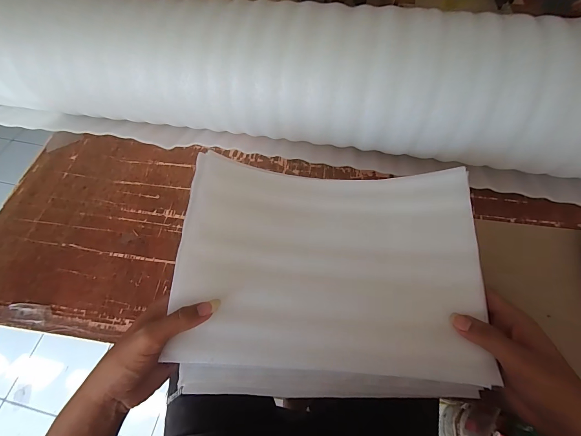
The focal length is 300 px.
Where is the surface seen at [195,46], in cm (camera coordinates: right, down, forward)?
(-13.5, -24.3, 41.4)

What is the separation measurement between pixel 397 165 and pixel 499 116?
0.15 metres

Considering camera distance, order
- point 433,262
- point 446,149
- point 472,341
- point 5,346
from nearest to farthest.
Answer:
point 472,341, point 433,262, point 446,149, point 5,346

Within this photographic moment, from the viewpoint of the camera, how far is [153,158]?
0.54 m

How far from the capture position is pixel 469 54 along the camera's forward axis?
385mm

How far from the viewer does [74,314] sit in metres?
0.41

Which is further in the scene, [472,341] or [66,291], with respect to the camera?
[66,291]

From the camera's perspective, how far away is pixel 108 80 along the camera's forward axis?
0.43m

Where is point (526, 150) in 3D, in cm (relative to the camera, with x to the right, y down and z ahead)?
(32.4, -9.3, 42.3)

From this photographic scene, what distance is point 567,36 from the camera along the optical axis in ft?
1.25

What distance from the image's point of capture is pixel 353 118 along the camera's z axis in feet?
1.40

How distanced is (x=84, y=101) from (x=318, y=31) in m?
0.40

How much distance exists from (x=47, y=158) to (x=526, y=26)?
0.80 m

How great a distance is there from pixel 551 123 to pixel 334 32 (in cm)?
30.1

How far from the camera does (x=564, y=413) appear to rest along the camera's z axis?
0.906ft

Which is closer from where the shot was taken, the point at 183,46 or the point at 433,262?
the point at 433,262

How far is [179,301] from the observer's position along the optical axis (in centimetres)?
31.9

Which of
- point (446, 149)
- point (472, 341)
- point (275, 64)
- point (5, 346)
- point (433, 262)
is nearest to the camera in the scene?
point (472, 341)

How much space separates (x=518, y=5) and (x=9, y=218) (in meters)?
1.29

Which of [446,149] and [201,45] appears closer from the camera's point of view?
[201,45]

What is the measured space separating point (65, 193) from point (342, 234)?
1.572 feet

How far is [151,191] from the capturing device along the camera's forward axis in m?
0.51

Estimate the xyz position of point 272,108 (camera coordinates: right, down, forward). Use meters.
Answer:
(-0.027, -0.160, 0.433)
